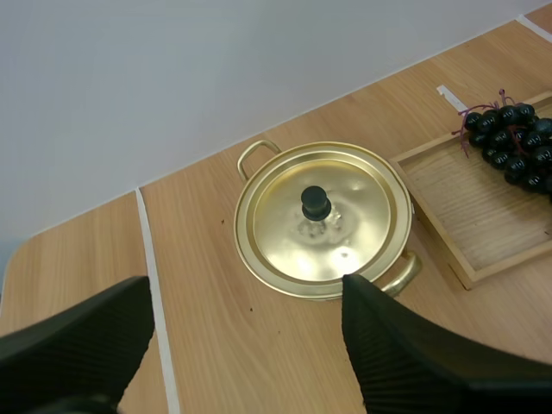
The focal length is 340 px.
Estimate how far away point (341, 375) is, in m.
0.314
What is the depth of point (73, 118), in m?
0.376
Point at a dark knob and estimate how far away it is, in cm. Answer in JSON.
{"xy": [316, 206], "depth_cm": 29.7}
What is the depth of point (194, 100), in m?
0.412
